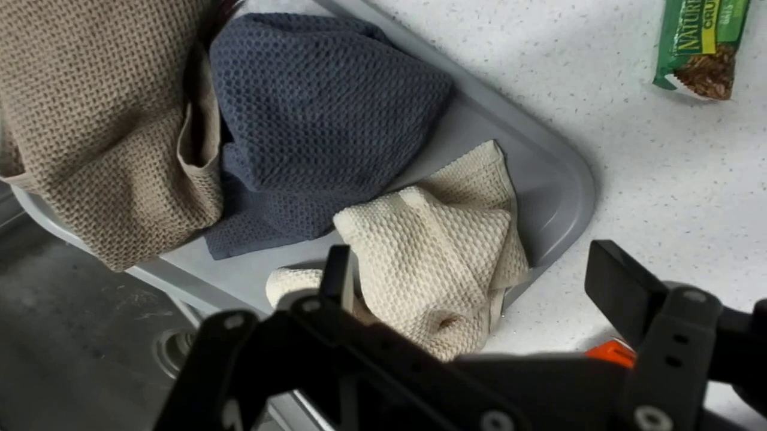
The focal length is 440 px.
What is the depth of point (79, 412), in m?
0.672
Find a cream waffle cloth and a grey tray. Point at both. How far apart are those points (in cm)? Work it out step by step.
Cream waffle cloth: pixel (432, 237), depth ~ 31.1 cm
Grey tray: pixel (214, 285), depth ~ 41.1 cm
Offset in the image plane ~ 20.2 cm
Depth offset = 41.1 - 31.1 = 10.0 cm
Total distance = sqrt(offset in the image plane**2 + depth offset**2) = sqrt(20.2**2 + 10.0**2) = 22.5 cm
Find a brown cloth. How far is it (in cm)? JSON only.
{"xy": [110, 106], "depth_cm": 27.6}
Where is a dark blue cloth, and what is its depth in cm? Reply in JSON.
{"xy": [331, 100], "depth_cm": 26.7}
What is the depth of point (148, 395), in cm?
69.0
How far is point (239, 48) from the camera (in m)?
0.254
